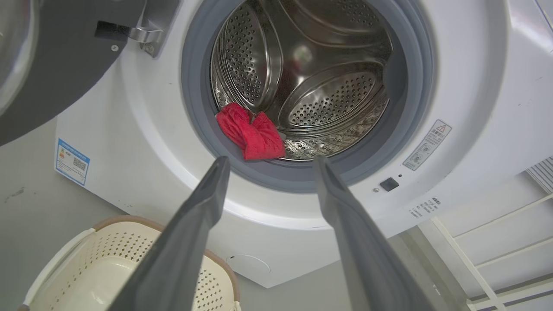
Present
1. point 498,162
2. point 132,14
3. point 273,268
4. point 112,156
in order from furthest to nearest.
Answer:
1. point 273,268
2. point 112,156
3. point 498,162
4. point 132,14

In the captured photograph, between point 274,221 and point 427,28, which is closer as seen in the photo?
point 427,28

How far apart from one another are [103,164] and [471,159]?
61.3 centimetres

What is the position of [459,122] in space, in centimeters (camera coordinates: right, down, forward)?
(24.5, -3.4, 27.8)

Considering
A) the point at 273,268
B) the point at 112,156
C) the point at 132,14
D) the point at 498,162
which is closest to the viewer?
the point at 132,14

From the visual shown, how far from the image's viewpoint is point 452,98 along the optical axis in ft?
0.87

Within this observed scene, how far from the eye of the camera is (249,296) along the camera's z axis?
561 mm

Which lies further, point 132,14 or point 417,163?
point 417,163

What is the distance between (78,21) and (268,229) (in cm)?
40.7

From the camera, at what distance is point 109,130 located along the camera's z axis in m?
0.35

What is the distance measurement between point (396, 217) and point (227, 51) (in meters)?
0.63

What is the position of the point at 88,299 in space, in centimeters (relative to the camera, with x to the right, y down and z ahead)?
(-34.6, 28.0, 37.0)

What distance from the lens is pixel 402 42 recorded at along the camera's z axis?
24.1cm

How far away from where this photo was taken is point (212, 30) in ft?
0.88

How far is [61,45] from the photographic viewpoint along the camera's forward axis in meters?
0.19

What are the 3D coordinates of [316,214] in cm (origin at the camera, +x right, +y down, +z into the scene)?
(7.8, 12.8, 41.3)

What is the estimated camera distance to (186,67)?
0.973ft

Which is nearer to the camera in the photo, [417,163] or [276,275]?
[417,163]

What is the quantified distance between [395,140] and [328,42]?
0.45 metres

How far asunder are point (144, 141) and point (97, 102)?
0.295 feet

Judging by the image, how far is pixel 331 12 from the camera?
0.59m

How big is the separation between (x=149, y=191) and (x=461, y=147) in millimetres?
530

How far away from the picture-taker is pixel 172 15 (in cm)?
26.2
